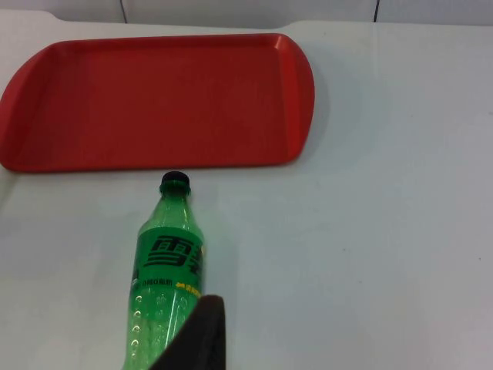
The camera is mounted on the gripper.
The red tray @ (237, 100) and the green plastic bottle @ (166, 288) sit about 315 mm from each other.
